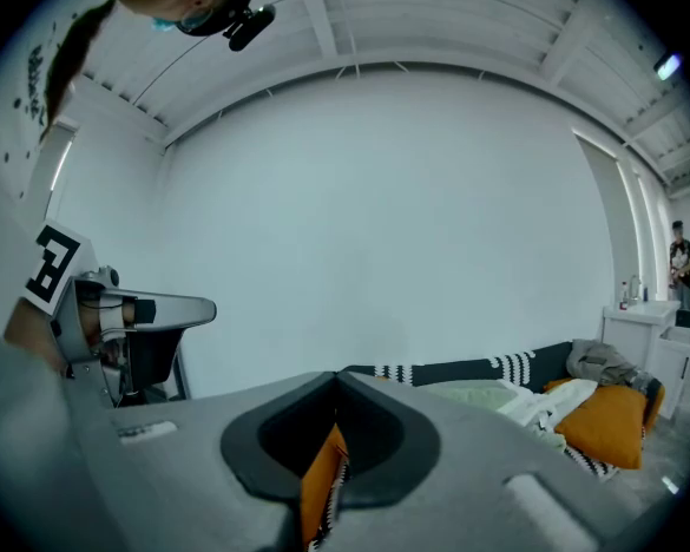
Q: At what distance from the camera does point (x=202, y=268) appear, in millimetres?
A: Along the camera's viewing axis, point (x=202, y=268) is 1024 mm out.
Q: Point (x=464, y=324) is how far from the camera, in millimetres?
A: The distance from the camera to point (x=464, y=324) is 774 mm.
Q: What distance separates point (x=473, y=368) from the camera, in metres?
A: Measured from the camera, point (x=473, y=368) is 0.690 m away.
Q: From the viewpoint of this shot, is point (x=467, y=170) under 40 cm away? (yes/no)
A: No
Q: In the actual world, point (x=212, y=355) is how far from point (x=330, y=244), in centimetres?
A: The straight-line distance between point (x=212, y=355) and point (x=330, y=244) is 109.0 cm.
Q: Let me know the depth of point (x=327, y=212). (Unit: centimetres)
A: From where the picture was taken, point (x=327, y=212) is about 91.4 cm away.
